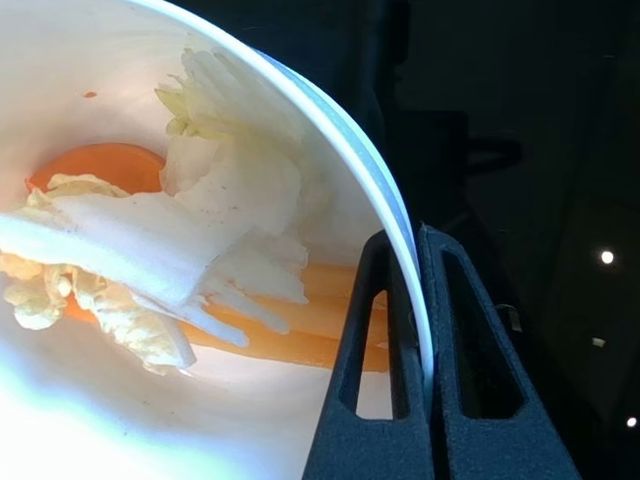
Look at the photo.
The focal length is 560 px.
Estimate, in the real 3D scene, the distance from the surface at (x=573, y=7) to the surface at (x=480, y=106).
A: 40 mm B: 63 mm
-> A
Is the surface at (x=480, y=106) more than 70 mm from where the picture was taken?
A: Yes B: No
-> A
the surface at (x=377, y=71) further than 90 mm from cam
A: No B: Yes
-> B
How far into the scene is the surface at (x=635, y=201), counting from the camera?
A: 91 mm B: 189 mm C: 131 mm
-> B
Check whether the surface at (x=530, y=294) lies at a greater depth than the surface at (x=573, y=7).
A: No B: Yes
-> B
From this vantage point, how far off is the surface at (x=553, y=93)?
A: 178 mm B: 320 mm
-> A
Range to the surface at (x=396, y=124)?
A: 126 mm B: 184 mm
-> B
